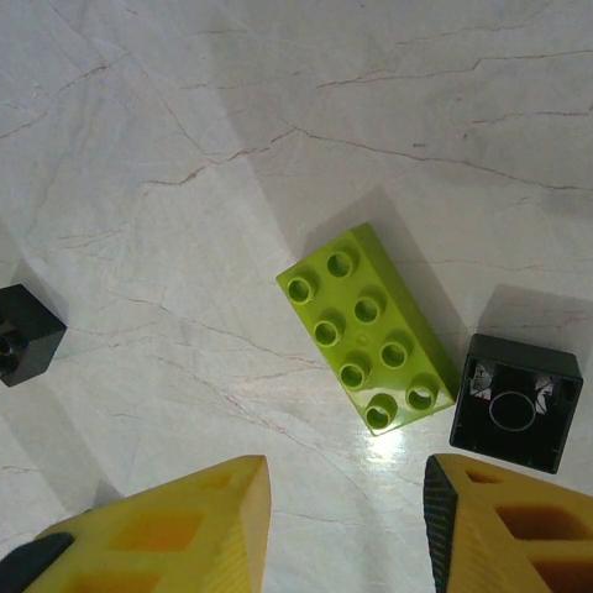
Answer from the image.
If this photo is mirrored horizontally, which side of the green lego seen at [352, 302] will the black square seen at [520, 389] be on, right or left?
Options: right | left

left

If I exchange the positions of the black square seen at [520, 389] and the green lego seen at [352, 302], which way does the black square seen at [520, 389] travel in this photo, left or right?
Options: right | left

left

